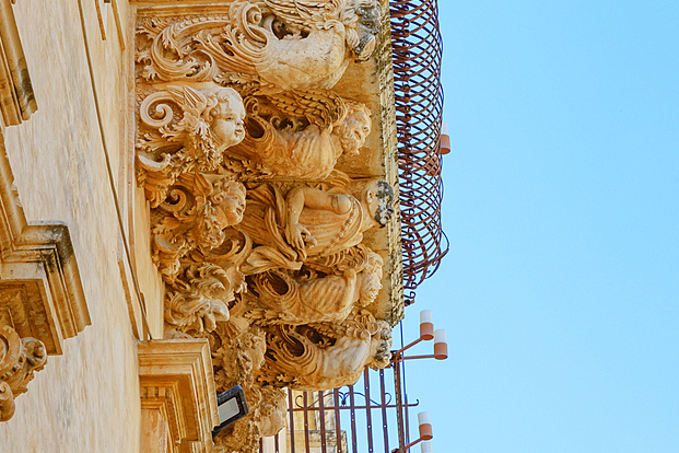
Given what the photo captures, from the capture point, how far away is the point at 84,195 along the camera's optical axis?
6.00m

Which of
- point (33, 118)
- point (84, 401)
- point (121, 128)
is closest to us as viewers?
point (33, 118)

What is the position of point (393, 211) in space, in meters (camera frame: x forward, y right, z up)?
(9.12, 0.28, 0.08)

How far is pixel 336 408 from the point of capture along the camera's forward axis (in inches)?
508

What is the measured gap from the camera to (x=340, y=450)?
1302 cm

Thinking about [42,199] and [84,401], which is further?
[84,401]

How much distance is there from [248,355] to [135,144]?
2.44 metres

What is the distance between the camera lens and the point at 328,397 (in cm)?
1614

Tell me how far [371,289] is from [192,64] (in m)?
2.43

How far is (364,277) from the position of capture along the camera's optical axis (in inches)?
379

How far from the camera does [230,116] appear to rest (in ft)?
24.7

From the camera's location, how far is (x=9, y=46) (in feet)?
11.1

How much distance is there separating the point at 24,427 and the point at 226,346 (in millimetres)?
4699

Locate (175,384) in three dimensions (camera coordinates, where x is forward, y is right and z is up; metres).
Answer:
(7.57, -0.71, -0.68)

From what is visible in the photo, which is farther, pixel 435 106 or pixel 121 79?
pixel 435 106

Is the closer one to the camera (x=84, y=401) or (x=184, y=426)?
(x=84, y=401)

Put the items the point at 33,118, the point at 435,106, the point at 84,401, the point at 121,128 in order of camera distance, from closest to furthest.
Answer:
the point at 33,118, the point at 84,401, the point at 121,128, the point at 435,106

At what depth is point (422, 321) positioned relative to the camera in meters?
13.9

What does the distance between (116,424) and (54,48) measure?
1.94m

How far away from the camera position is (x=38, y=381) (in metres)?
4.95

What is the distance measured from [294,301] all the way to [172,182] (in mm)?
2138

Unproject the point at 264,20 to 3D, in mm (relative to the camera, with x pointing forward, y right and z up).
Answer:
(7788, -336, 917)

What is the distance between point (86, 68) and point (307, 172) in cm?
240
